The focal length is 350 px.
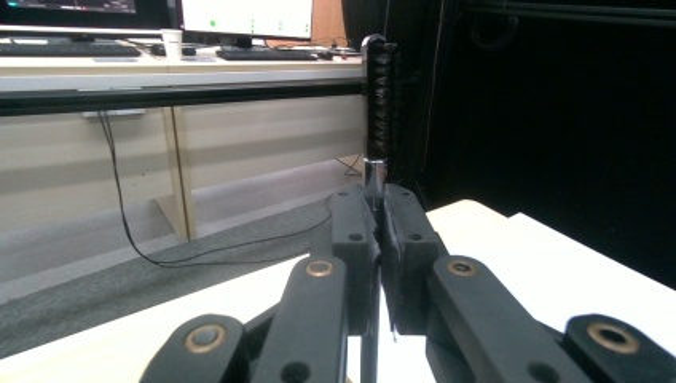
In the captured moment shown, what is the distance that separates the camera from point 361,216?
0.290 feet

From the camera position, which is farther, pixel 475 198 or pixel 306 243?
pixel 306 243

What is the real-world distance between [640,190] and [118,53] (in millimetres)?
1667

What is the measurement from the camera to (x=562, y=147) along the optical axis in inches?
43.22

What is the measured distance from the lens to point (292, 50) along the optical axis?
1.701m

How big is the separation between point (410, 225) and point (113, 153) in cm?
129.8

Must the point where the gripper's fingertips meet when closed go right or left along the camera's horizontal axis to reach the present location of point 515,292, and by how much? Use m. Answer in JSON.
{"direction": "right", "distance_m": 0.212}

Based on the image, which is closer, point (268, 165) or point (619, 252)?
point (619, 252)

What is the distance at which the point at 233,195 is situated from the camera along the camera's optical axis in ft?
5.999

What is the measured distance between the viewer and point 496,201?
4.363 ft

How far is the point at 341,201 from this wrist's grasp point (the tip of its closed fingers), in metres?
0.020

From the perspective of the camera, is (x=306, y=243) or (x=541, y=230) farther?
(x=306, y=243)

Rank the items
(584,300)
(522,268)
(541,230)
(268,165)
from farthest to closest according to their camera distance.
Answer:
(268,165), (541,230), (522,268), (584,300)

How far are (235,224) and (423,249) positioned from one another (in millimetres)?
1691

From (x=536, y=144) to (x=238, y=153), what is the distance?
3.737ft

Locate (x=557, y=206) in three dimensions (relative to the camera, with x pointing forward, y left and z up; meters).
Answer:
(1.143, -0.726, -0.050)

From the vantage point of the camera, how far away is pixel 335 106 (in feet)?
5.579

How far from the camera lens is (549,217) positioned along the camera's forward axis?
1.173m

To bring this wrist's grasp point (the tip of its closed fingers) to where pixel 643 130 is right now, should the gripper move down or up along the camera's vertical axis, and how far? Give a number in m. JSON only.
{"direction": "up", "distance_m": 0.172}

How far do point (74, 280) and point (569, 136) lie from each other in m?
1.777

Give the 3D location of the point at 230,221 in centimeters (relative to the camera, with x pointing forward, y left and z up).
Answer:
(168.4, 52.8, -14.3)

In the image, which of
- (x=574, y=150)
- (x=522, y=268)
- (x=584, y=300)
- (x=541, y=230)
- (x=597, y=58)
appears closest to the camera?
(x=584, y=300)

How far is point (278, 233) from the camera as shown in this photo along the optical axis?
1654mm

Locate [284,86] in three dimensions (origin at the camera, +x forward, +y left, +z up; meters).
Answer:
(1.041, 0.163, 0.315)

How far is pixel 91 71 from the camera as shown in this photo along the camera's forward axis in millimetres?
1016

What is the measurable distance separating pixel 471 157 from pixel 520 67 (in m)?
0.370

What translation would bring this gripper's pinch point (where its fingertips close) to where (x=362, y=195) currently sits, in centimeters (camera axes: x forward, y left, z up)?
(-1.2, 0.3, 0.6)
